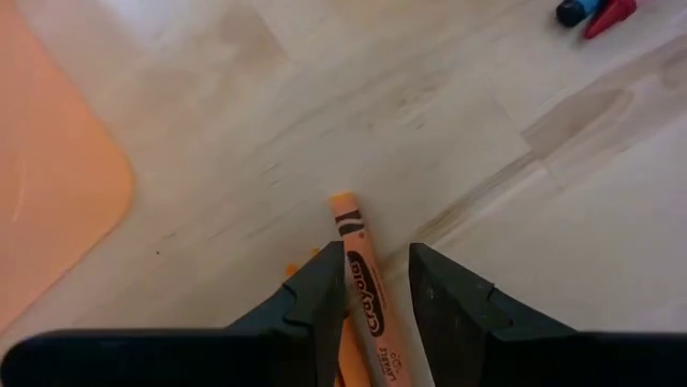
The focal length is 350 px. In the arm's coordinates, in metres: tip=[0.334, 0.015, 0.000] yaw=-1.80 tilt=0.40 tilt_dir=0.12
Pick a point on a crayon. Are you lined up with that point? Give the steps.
Crayon: at (382, 326)
Where the gripper would land: (380, 253)
Gap right in the image: about 0.001 m
Gap up in the image: about -0.022 m
Image right, in the arm's axes = (cos(yaw), sin(yaw)) = (cos(-1.80), sin(-1.80)) = (-0.227, -0.974)
Image up, in the arm's axes = (-sin(yaw), cos(yaw)) = (0.974, -0.227)
Move = gap right * image right + gap up * image up = 0.001 * (-0.227, -0.974) + (-0.022) * (0.974, -0.227) = (-0.022, 0.004) m
Target = tip + move = (0.334, 0.015) + (-0.022, 0.004) = (0.312, 0.019) m
Length of the move = sqrt((-0.022)^2 + 0.004^2) = 0.022 m
Lined up (within 0.02 m)? 0.022 >= 0.02, so no
